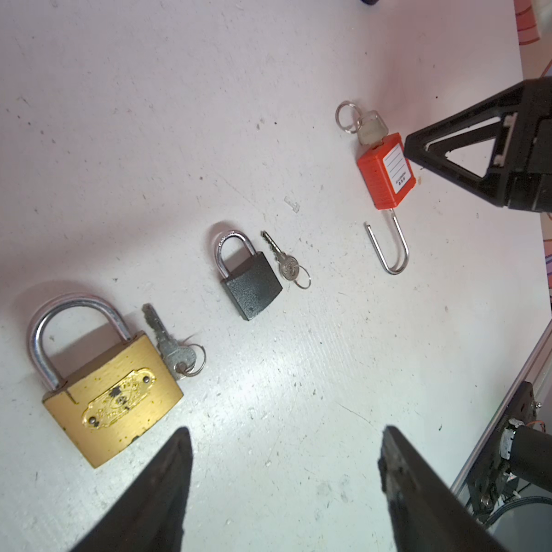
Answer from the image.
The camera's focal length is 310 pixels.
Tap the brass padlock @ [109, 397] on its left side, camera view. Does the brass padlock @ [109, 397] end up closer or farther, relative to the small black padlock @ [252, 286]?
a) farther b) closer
b

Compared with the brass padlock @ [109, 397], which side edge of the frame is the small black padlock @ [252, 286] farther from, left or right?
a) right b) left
b

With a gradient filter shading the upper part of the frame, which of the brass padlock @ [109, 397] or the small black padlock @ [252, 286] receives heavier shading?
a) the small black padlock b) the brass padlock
a

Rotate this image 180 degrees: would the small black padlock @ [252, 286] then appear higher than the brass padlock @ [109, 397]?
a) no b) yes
a

